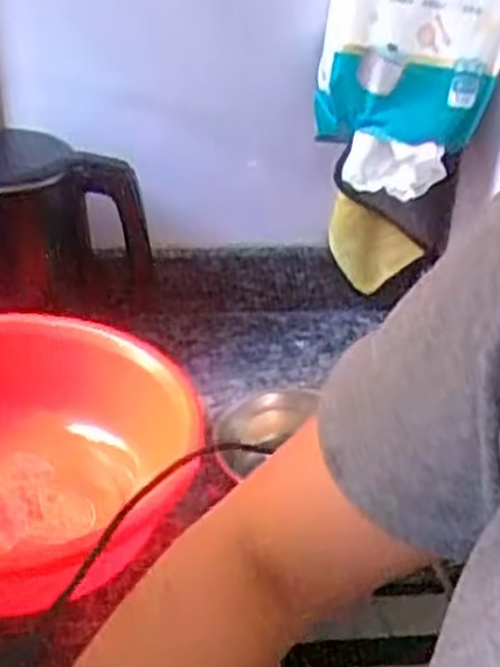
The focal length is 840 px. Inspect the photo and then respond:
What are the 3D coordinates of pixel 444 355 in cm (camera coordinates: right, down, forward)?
(6.4, 0.8, 27.7)

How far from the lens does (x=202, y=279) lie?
0.96 metres

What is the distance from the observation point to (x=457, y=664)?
23.8cm

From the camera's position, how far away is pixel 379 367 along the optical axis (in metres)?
0.31

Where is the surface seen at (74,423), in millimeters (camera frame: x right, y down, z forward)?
(-160, 83, 753)

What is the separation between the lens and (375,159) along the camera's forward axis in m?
0.78

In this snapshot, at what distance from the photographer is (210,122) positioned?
1088 mm

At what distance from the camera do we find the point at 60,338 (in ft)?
2.47

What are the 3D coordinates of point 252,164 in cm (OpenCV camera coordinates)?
(0.3, -23.4, 121.2)

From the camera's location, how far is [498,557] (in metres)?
0.25

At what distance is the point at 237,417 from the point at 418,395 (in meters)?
0.48

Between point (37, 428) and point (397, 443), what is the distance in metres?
0.51

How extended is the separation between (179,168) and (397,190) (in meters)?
0.42

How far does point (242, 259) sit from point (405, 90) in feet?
0.91

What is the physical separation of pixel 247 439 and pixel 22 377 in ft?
0.69

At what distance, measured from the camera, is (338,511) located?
375mm

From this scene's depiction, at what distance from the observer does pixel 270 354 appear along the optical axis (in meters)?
0.93
